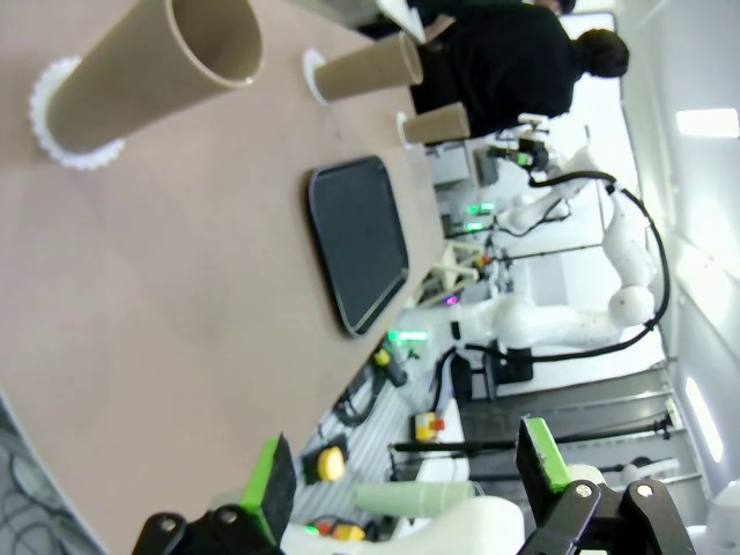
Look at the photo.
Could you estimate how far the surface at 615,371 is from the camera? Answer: 3.72 metres
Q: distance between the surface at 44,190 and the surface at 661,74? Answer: 4.44 metres
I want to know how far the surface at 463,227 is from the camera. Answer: 2.68 metres
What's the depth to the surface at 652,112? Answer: 3.29 metres
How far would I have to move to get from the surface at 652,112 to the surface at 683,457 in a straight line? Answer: 3.40 metres
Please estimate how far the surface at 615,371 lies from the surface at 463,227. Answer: 2.50 metres
